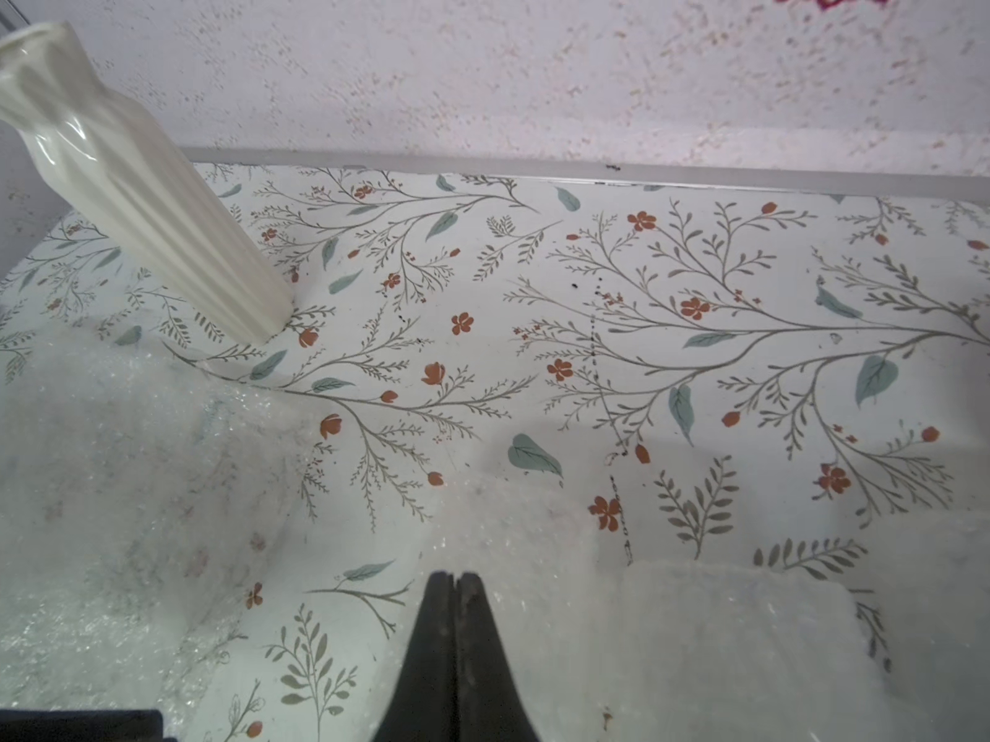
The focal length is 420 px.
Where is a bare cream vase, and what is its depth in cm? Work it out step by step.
Location: (123, 187)
Edges: (94, 225), (174, 143)
Size in the image = √((174 - 94)² + (225 - 143)²) = 115 px
True size ≈ 5.8 cm
Depth = focal length × true size / size in the image = 420 × 5.8 / 115 = 21.2 cm
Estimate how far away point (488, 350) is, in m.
0.276
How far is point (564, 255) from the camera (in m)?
0.301
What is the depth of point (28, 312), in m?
0.401
